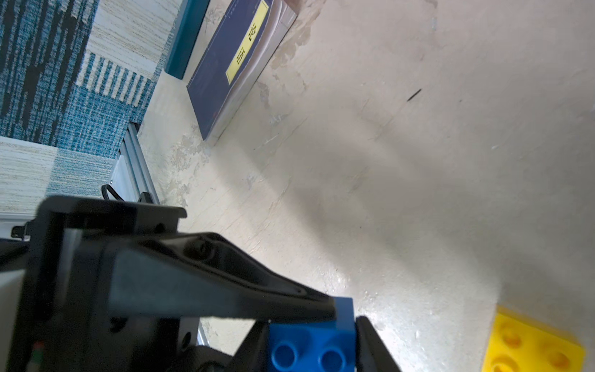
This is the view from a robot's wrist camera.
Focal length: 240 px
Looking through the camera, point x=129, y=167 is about 0.565 meters away.
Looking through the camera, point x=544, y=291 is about 0.117 meters away.
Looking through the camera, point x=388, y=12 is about 0.200 meters away.
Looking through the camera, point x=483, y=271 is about 0.135 meters away.
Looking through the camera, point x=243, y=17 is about 0.317 meters away.
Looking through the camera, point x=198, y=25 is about 0.421 meters away.
